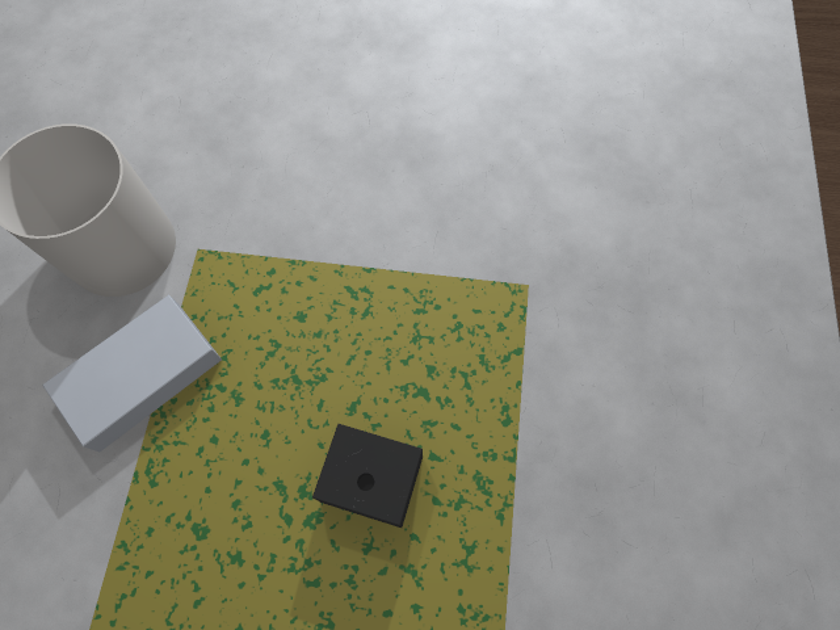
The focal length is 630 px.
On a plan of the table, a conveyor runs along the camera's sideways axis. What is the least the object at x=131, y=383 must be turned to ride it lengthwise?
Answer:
41°
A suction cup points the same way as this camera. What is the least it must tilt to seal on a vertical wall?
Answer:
69°
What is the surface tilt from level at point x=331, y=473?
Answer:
0°
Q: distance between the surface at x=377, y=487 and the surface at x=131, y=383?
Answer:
21.1 cm
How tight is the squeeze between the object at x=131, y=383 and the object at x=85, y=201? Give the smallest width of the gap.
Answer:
3.5 cm
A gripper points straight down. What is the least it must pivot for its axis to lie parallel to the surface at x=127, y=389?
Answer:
90°
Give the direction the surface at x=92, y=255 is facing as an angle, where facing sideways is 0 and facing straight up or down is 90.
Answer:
1°
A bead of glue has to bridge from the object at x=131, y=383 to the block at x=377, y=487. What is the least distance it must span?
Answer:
12.2 cm
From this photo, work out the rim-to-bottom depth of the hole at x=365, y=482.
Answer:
1.0 cm
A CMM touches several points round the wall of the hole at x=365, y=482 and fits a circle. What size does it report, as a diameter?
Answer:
1.2 cm
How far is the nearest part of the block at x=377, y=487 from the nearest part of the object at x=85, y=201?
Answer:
21.8 cm
